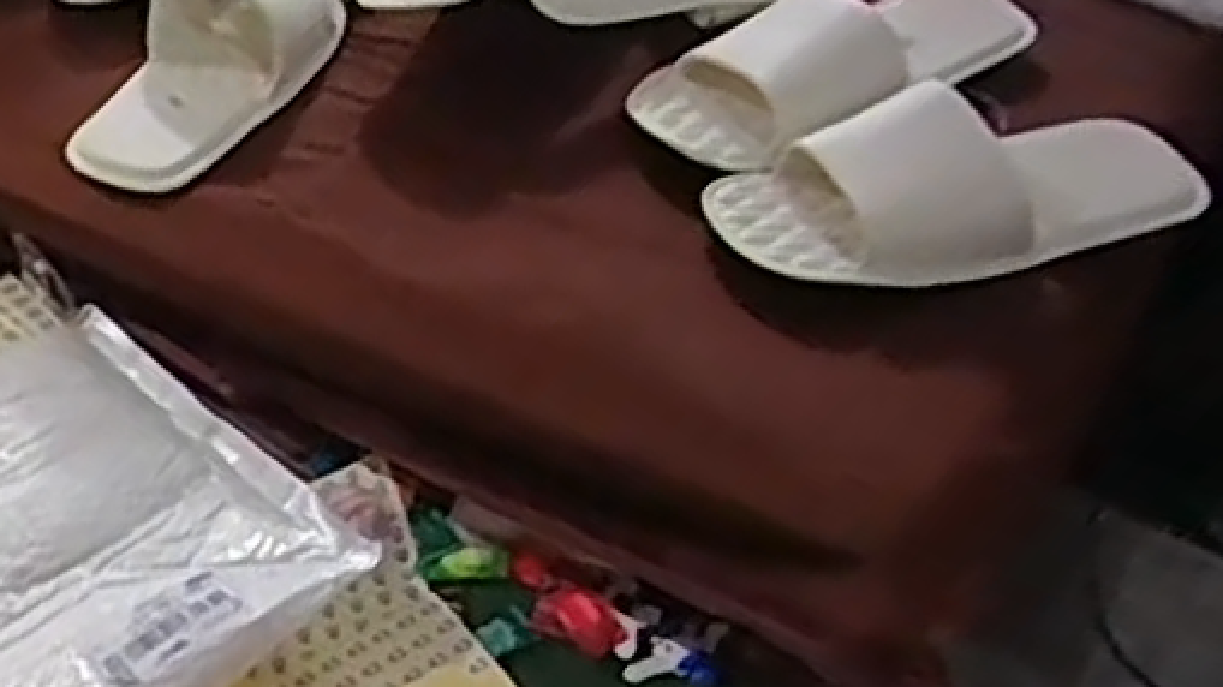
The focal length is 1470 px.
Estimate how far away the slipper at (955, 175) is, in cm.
77.8
